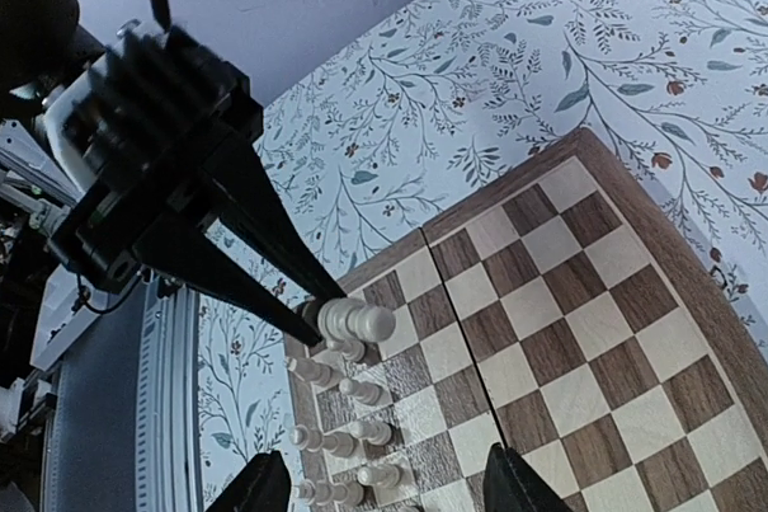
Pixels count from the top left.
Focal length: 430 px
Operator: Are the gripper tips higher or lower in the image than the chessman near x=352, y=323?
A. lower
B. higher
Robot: A. lower
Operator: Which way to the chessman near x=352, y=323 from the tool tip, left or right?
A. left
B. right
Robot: A. left
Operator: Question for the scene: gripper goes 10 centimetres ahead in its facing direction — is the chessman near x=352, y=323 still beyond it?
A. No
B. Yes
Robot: A. No
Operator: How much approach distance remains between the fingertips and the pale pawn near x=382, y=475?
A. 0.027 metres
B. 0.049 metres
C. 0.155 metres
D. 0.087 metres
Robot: D. 0.087 metres
